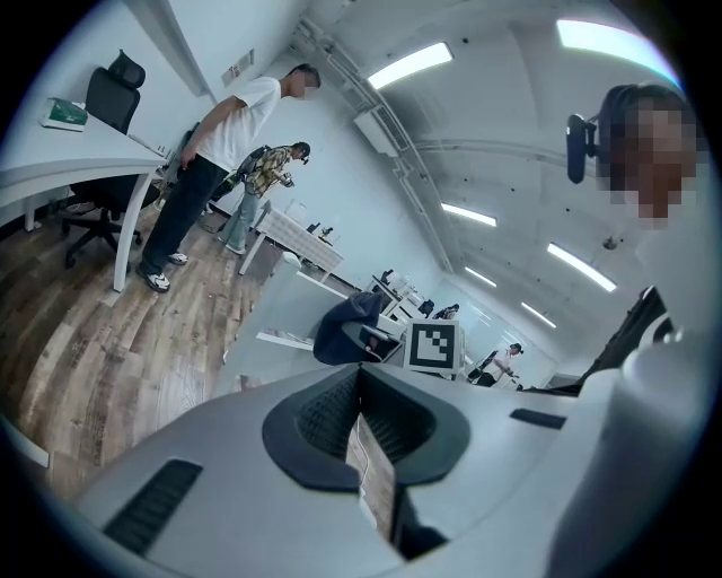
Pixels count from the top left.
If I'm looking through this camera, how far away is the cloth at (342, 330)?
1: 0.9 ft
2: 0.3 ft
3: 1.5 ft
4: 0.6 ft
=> 1
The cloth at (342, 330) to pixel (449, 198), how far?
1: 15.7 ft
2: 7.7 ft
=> 1
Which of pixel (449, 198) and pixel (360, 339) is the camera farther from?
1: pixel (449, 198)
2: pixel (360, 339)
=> 1
